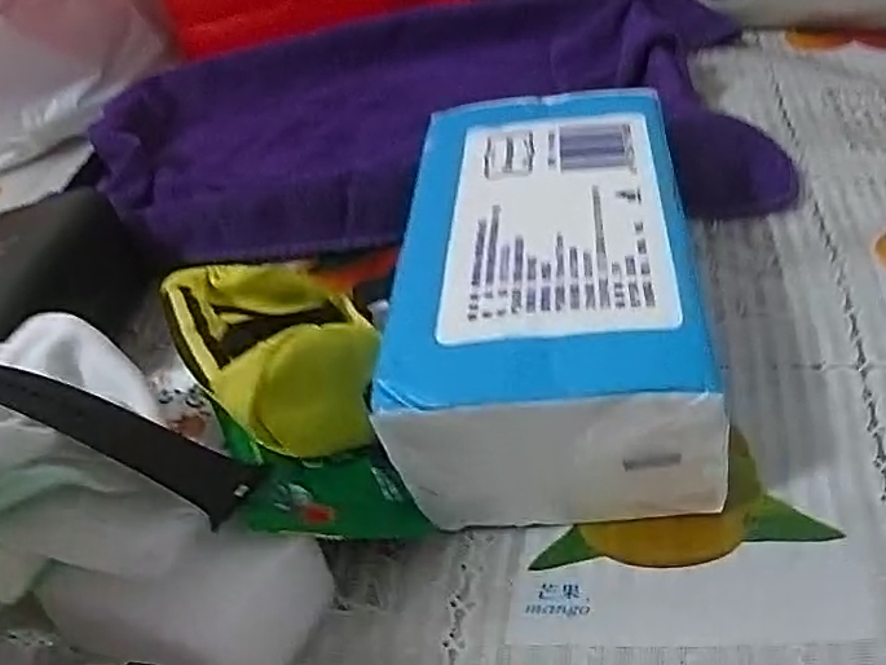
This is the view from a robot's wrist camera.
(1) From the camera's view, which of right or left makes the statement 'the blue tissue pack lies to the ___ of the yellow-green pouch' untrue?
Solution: left
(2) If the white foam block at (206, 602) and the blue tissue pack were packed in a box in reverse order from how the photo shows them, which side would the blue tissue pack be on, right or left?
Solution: left
